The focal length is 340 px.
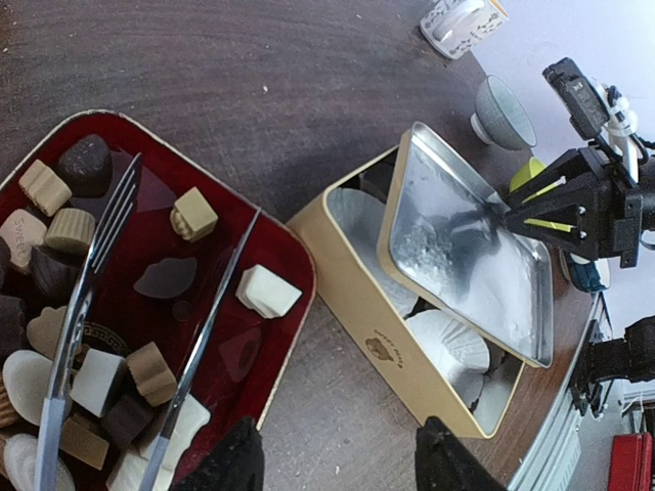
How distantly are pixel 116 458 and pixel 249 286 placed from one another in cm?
10.6

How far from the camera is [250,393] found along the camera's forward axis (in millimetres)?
161

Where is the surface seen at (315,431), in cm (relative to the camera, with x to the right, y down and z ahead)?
(-1.2, 10.1, 18.1)

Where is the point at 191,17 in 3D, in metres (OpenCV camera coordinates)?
(-0.119, -0.195, 0.220)

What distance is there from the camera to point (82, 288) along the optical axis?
4.23 inches

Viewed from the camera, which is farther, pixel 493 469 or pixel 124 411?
pixel 493 469

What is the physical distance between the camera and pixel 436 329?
0.786 feet

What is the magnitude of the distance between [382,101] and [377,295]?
0.735ft

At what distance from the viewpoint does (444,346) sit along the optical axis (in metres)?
0.247

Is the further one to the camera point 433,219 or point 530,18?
point 530,18

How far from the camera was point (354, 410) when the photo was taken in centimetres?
19.9

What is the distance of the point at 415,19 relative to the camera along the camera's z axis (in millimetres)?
461

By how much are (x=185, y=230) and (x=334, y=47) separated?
0.843 ft

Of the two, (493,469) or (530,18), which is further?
(530,18)

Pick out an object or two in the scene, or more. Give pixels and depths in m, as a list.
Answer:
- red tray [297,261]: 0.191 m
- gold tin [409,358]: 0.187 m
- chocolate [268,291]: 0.164 m

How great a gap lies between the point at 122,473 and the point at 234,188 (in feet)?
0.542

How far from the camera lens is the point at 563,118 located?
535 millimetres

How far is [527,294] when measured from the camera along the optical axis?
0.868ft
